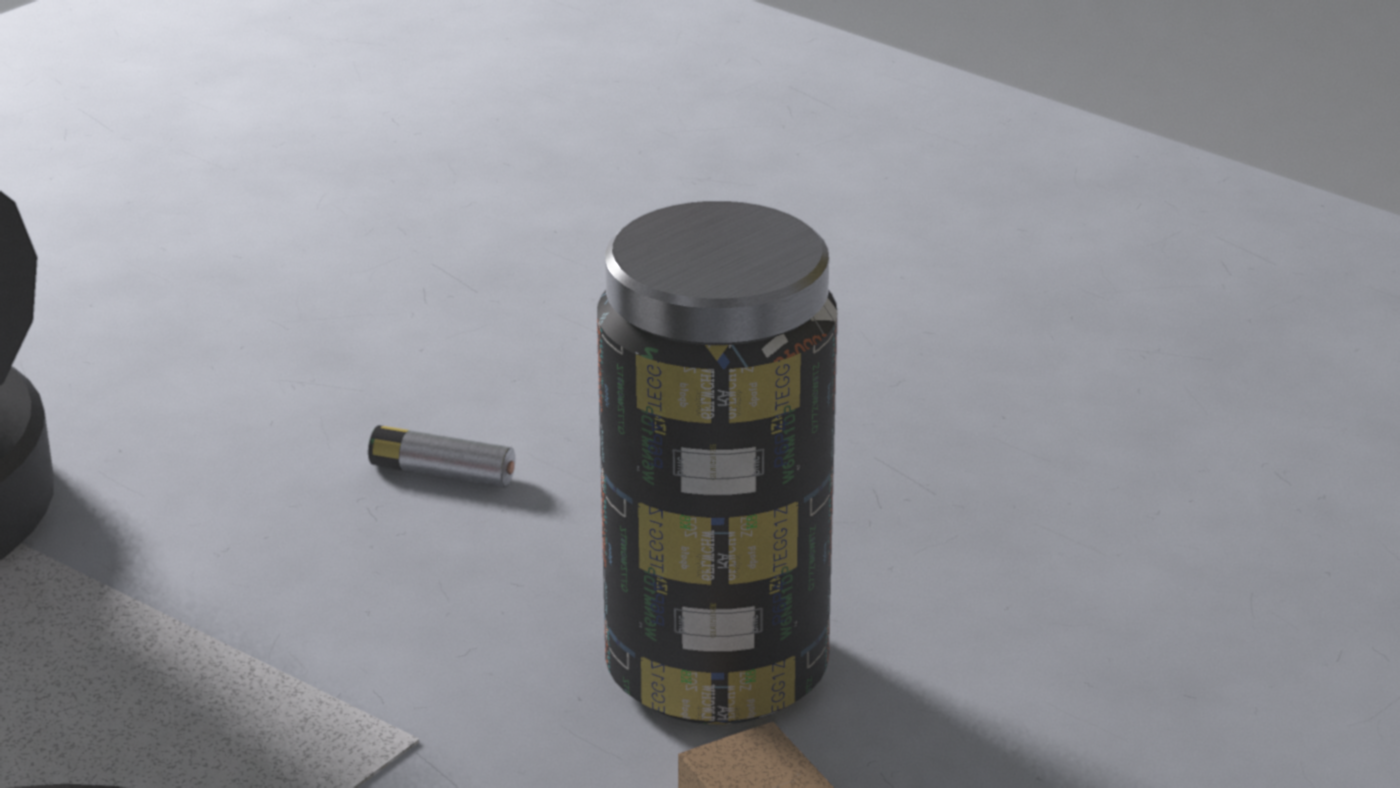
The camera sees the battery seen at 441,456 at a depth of 97.7 centimeters.
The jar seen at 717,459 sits 80.8 centimeters from the camera.
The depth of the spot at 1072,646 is 89.8 centimeters.
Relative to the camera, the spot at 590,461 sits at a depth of 99.5 centimeters.
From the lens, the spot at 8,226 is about 89.8 centimeters away.
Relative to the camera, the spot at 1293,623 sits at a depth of 90.9 centimeters.
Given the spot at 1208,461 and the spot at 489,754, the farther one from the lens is the spot at 1208,461.
